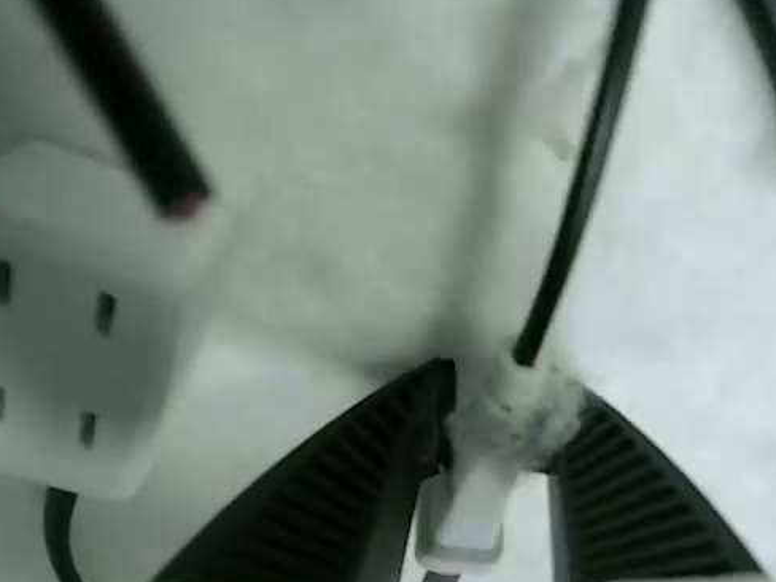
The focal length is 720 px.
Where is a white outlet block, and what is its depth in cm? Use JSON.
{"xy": [97, 287], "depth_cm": 9.3}
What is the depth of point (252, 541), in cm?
8.8
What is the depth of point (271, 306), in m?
0.117
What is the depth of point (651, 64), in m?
0.094
